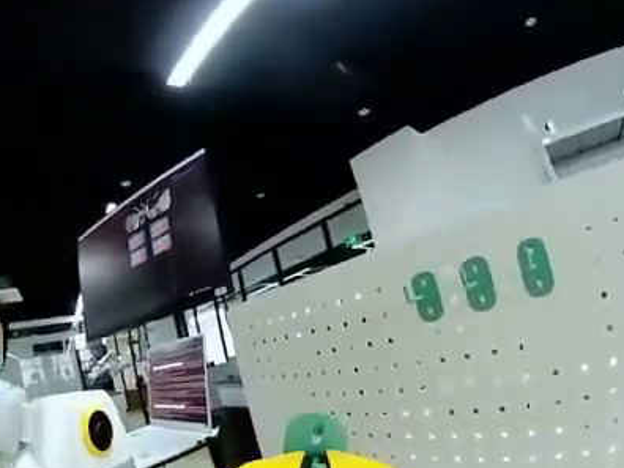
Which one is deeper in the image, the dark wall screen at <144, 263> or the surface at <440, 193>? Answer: It's the surface at <440, 193>.
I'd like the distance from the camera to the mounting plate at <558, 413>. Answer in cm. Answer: The mounting plate at <558, 413> sits about 18.3 cm away.
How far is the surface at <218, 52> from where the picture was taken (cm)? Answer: Depth: 190.8 cm.
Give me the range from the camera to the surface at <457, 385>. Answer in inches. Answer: 9.9 in, roughly.
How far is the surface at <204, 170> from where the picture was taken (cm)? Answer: The surface at <204, 170> sits about 73.2 cm away.
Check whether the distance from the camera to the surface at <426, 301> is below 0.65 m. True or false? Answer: True.
